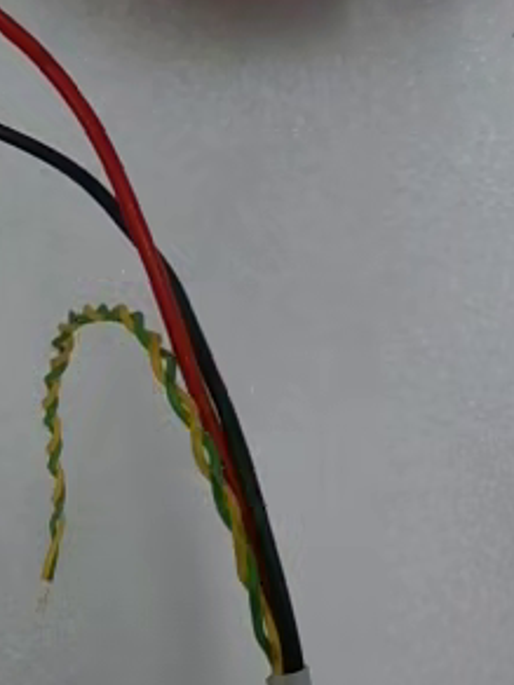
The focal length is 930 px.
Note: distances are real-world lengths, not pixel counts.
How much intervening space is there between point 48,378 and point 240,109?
0.053 m

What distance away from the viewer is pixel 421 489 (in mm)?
152

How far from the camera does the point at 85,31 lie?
14.6 cm

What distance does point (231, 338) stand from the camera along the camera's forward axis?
151mm

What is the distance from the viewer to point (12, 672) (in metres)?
0.163

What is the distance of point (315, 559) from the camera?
15.6 cm

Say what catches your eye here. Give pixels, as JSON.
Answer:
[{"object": "cable", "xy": [214, 477]}]

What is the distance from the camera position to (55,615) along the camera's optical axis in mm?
161

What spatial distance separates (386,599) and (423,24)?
93 mm

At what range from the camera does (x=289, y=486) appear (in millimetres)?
154

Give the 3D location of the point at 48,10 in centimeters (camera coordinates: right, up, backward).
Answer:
(-3.1, 5.0, -14.7)

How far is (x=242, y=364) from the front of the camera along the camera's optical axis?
0.152 metres

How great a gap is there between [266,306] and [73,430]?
38 millimetres

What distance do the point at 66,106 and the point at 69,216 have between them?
1.7cm

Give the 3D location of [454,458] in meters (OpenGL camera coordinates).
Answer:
(0.033, -0.019, -0.151)
